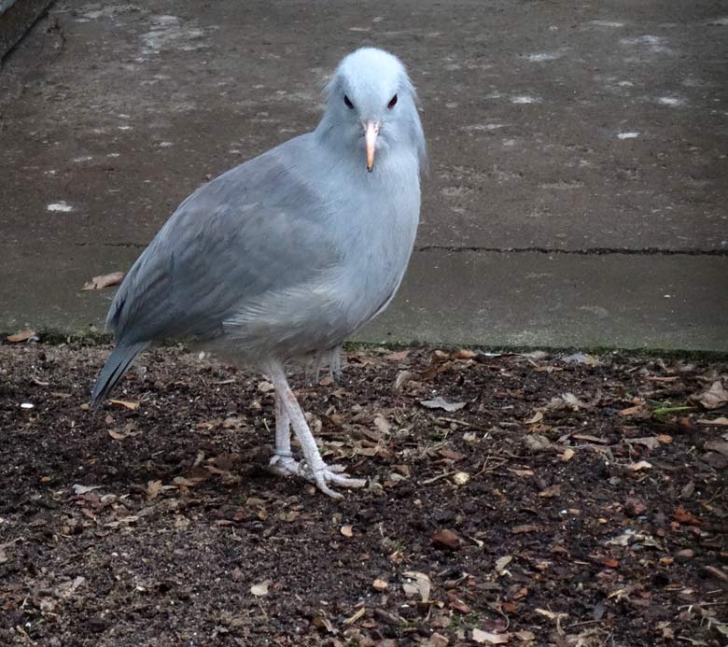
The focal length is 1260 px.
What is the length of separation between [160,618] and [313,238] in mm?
1176

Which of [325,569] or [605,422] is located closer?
[325,569]

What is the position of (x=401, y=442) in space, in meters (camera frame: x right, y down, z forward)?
(0.13, 0.41, 4.35)

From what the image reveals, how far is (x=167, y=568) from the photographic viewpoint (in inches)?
142

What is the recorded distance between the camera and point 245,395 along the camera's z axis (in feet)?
15.5

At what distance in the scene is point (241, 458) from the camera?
4.31 metres

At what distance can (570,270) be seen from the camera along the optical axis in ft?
17.7

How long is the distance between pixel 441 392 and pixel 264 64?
390 cm

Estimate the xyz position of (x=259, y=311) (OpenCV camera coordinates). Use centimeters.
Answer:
(-32, -4, 382)

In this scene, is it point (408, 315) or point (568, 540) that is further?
point (408, 315)

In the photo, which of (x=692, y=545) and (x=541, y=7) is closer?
(x=692, y=545)

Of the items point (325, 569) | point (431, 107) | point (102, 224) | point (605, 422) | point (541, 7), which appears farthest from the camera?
point (541, 7)

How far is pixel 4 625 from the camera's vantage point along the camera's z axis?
3367 mm

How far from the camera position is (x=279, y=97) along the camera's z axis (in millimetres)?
7363

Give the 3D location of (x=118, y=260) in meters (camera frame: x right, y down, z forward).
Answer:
(-1.08, -0.28, 5.54)

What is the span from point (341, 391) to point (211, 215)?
1.07 m

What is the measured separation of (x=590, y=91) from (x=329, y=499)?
4091 millimetres

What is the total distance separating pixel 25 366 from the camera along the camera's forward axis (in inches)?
190

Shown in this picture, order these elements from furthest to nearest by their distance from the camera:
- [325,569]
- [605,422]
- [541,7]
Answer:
[541,7], [605,422], [325,569]

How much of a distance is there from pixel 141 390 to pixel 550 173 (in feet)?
8.52

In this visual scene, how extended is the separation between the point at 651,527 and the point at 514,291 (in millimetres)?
1667

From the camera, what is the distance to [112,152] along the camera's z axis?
662 centimetres

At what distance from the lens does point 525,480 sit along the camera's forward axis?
4035 millimetres
